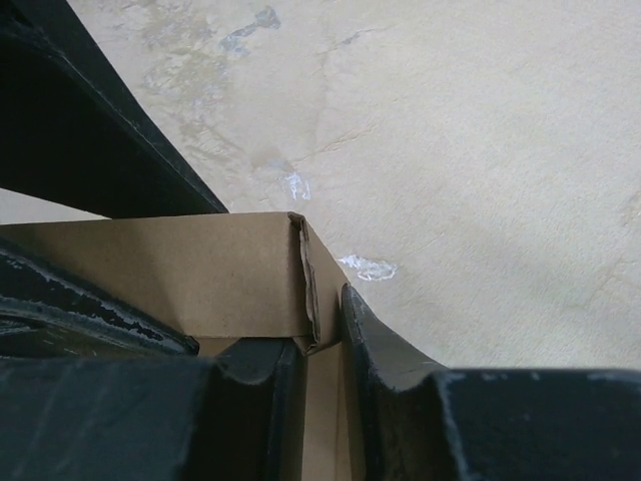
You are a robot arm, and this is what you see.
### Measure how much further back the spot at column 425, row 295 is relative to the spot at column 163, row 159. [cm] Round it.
Roughly 11 cm.

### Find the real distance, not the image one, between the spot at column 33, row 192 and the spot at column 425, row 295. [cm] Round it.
Roughly 17 cm.

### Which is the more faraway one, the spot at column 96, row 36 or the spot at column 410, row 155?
The spot at column 96, row 36.

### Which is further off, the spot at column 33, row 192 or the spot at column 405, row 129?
The spot at column 405, row 129.

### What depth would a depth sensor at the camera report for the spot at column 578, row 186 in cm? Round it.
Roughly 22 cm.

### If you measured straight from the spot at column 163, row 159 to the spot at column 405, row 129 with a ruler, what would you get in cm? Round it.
Roughly 19 cm.

